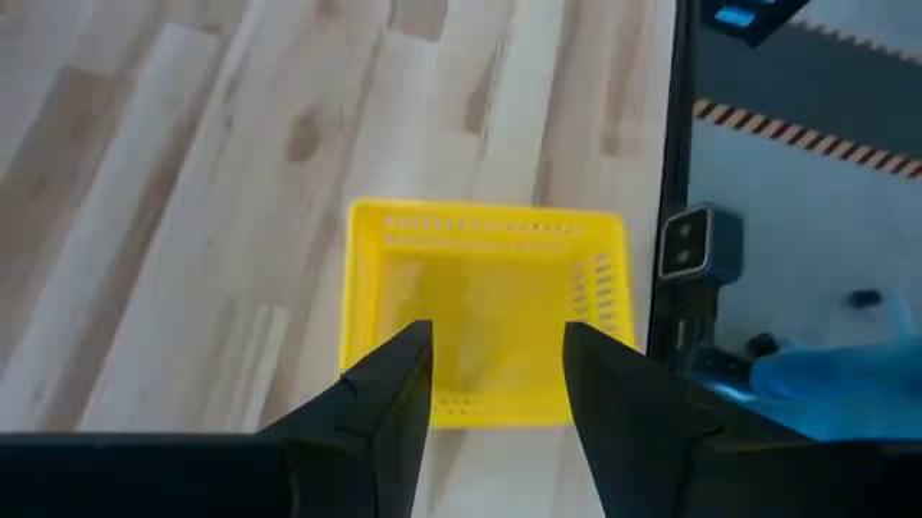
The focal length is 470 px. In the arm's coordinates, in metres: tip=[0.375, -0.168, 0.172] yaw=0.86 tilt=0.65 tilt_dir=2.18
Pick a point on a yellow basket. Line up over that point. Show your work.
Yellow basket: pixel (500, 272)
Going straight down, the gripper lands at: (427, 376)
Error right in the image ≈ 0.046 m
Error up in the image ≈ 0.066 m
Image right, in the arm's axes = (cos(yaw), sin(yaw)) = (cos(0.86), sin(0.86)) = (0.652, 0.758)
Image up, in the arm's axes = (-sin(yaw), cos(yaw)) = (-0.758, 0.652)
Move = error right · image right + error up · image up = 0.046 · (0.652, 0.758) + 0.066 · (-0.758, 0.652) = (-0.020, 0.078) m
New position = tip + move = (0.375, -0.168) + (-0.020, 0.078) = (0.355, -0.090) m
Length of the move = √((-0.020)² + 0.078²) = 0.081 m
Already lined up (within 0.02 m)? 0.081 ≥ 0.02, so no
